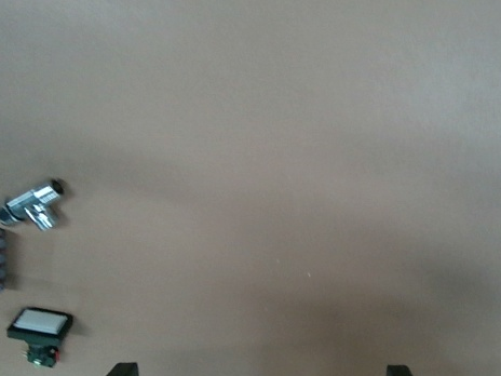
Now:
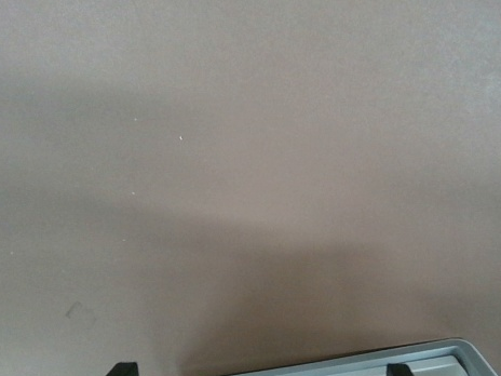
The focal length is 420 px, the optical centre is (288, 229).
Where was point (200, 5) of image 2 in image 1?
[337, 192]
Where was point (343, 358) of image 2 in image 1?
out of view
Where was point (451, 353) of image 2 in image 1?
out of view
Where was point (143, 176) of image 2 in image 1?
[275, 299]
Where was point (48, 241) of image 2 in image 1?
[193, 339]
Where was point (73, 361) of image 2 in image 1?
out of view
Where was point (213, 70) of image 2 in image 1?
[339, 233]
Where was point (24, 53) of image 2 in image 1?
[202, 215]
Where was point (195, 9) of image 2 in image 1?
[334, 194]
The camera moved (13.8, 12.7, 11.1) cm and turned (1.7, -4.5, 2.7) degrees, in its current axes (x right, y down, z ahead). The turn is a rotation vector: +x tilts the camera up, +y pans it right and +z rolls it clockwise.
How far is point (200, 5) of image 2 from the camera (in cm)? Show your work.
In image 1: (337, 192)
Lens distortion: small
With the camera's turn undone = (337, 192) rotated by (-1.7, 4.5, -2.7) degrees = (369, 201)
Parallax in y = 201 - 5 = 196 px
Pixels from centre = 201 - 229 = -28 px
Depth = (focal length * move down - pixels from centre * move ahead) / parallax = (420 * 12.7 - (-28) * 11.1) / 196 = (5334 - (-310.8)) / 196 = 5644.8 / 196 = 28.8 cm
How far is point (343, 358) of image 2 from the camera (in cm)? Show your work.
In image 1: out of view, so can't triangulate
Estimated depth: about 37.7 cm
